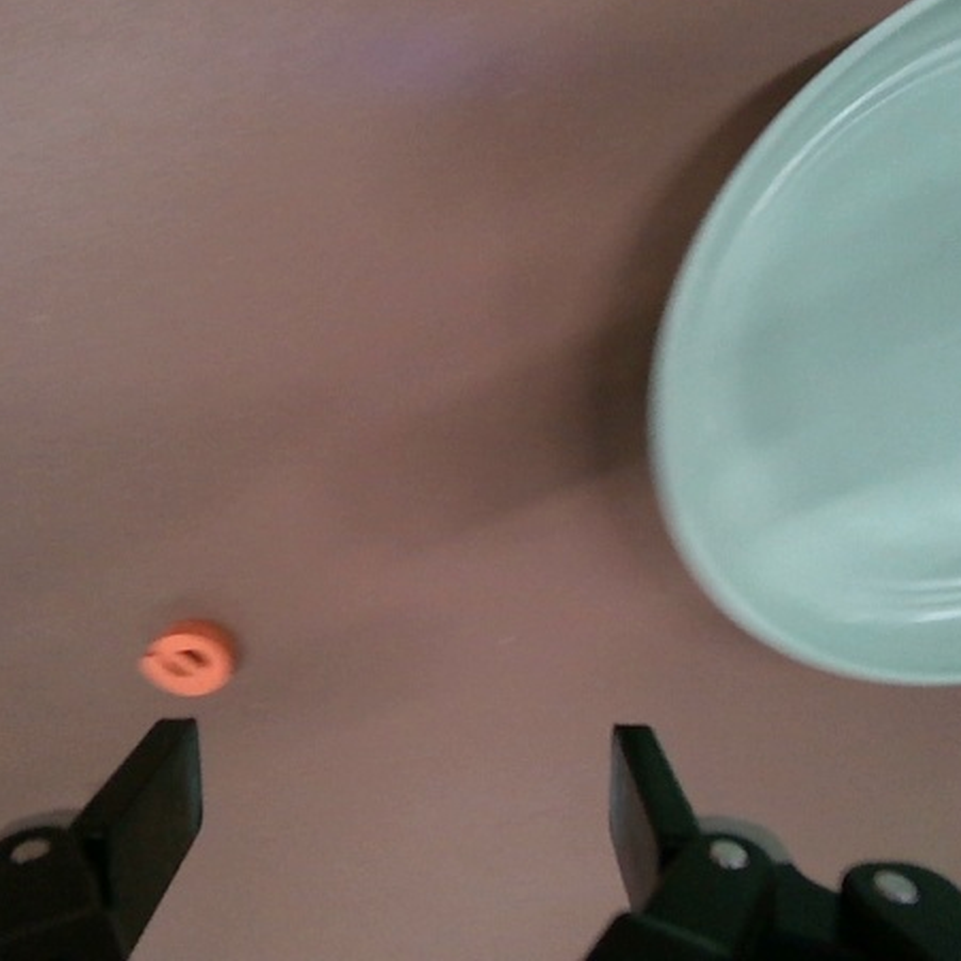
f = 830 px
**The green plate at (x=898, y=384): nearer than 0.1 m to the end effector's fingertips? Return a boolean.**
false

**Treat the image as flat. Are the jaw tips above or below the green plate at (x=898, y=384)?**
below

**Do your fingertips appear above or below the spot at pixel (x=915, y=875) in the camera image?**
above

